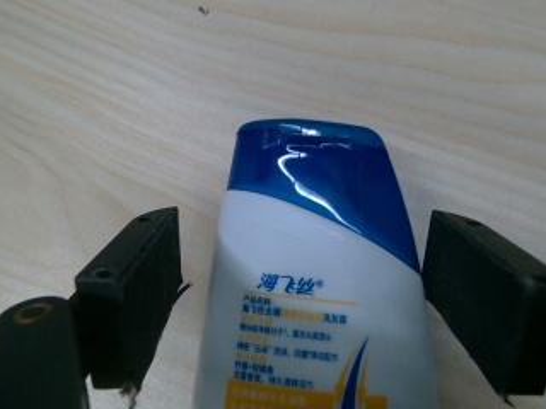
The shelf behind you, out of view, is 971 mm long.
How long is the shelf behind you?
The shelf behind you is 971 mm long.
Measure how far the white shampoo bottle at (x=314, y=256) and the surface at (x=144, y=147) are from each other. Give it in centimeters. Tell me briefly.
Somewhere around 8.0 cm.
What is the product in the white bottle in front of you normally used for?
Washing hair
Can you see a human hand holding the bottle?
No, there is no human hand in view.
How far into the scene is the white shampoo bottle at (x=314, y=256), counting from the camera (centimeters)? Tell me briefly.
About 8.4 cm.
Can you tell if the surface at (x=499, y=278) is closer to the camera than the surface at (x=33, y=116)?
yes
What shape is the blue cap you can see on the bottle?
The cap tapers toward a narrower top and has rounded corners.
